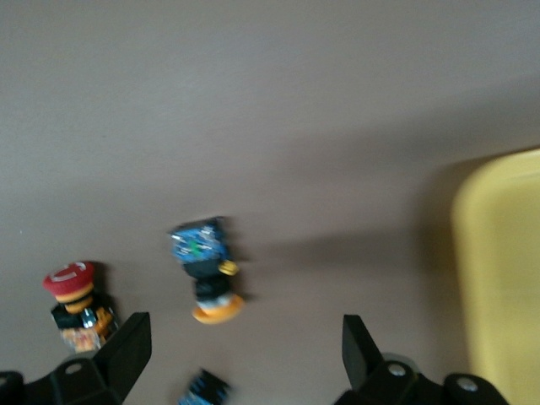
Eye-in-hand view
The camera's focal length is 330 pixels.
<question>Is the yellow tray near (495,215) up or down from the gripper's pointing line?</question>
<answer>up</answer>
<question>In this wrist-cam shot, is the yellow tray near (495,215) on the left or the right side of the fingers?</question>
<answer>right</answer>
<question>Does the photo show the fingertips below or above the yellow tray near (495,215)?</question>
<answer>below</answer>
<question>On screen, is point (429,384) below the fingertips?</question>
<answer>yes</answer>
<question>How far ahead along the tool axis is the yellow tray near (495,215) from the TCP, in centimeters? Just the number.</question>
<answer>6.7</answer>
